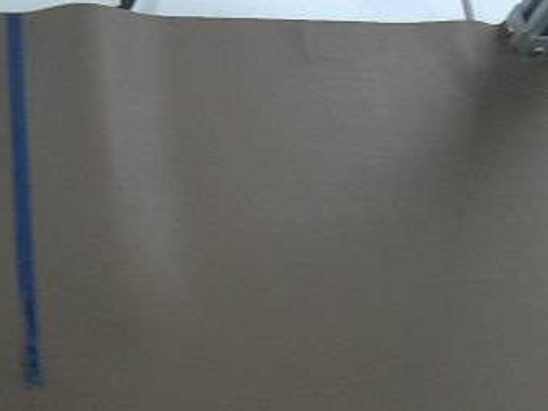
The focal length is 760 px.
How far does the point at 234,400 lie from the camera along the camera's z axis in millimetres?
442

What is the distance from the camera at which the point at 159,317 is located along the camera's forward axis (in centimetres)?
45.7

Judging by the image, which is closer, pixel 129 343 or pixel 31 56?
pixel 129 343

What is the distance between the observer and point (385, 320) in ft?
1.561

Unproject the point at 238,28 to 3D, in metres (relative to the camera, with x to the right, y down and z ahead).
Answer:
(-0.025, -0.125, 0.556)

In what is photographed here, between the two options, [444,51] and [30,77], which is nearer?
[30,77]

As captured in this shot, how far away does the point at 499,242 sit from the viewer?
0.511 meters

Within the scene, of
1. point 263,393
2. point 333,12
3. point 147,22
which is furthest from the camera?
point 333,12

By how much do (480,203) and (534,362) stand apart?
11.5 cm

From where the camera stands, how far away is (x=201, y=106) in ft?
1.720

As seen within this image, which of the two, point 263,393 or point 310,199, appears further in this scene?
point 310,199

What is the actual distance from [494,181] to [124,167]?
0.253 m

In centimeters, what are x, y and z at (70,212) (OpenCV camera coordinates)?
(-12.6, 0.5, 47.8)

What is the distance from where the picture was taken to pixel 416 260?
497 mm

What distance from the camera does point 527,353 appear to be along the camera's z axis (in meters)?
0.479

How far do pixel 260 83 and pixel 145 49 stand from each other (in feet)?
0.268

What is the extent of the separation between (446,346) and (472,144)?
15.2 centimetres

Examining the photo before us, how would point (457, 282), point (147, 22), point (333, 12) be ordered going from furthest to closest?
point (333, 12) → point (147, 22) → point (457, 282)

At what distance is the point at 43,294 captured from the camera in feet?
1.489

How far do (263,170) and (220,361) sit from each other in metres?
0.133

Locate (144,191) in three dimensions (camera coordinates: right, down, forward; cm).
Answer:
(-8.3, -0.9, 49.2)

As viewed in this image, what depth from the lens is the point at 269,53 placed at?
55.0 cm

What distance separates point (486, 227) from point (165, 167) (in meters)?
0.220
